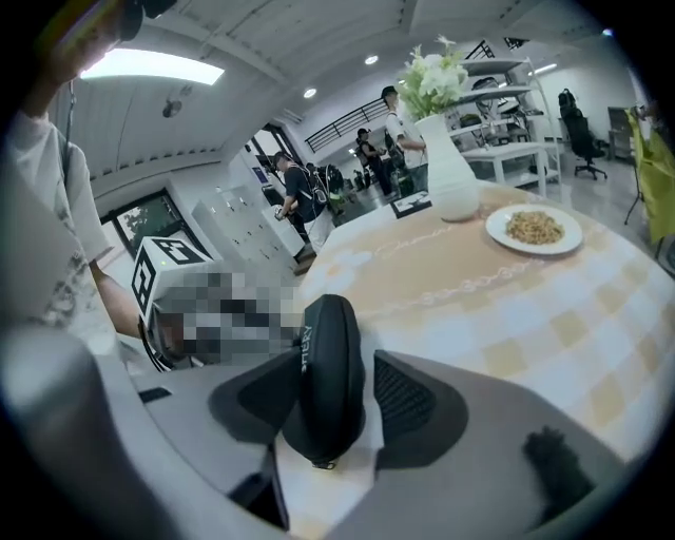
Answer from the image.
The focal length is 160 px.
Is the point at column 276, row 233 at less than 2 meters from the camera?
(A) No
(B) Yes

A

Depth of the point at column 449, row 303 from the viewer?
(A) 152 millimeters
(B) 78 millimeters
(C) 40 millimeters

A

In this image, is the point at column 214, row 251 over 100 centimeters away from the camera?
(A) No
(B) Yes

B

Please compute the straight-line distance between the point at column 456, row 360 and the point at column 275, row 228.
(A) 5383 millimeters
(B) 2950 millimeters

B

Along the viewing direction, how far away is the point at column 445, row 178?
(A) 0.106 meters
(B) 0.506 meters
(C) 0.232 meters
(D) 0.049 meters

C

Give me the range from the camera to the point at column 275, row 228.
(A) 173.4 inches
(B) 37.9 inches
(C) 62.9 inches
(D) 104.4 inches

D

